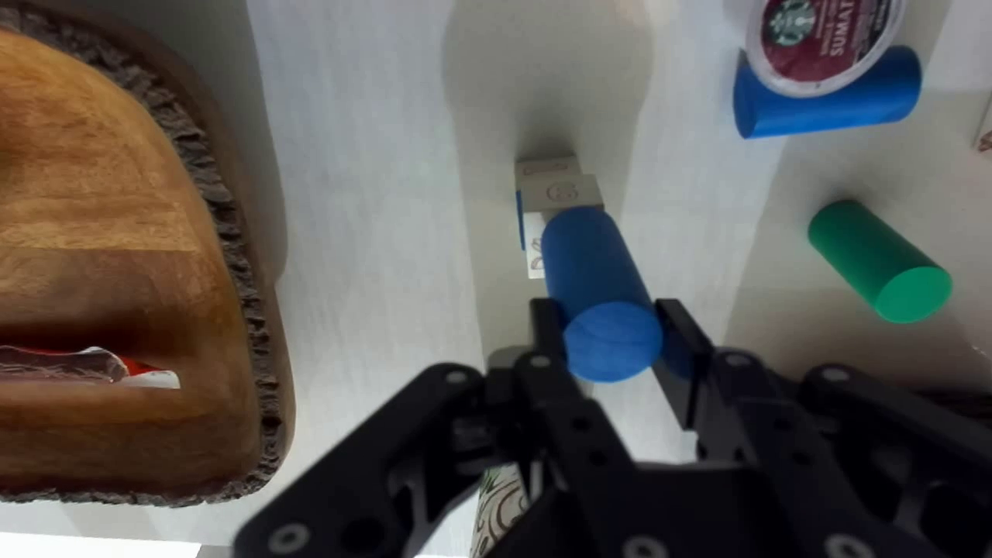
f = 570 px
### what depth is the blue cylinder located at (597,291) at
15.8 cm, roughly.

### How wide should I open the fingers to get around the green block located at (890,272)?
About 2.8 cm.

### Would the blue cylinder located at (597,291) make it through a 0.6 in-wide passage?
No.

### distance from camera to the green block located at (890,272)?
The green block located at (890,272) sits about 22.4 cm away.

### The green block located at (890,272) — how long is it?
close to 6.4 cm

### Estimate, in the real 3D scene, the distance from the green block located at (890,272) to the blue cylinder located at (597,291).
approx 14.3 cm

